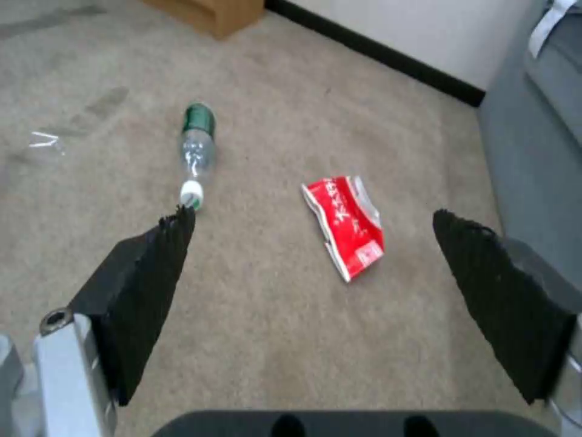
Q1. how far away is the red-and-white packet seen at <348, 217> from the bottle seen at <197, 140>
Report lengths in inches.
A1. 10.1 in

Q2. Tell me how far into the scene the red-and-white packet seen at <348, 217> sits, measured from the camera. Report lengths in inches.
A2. 18.9 in

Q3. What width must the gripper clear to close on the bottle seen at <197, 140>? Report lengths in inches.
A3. 2.1 in

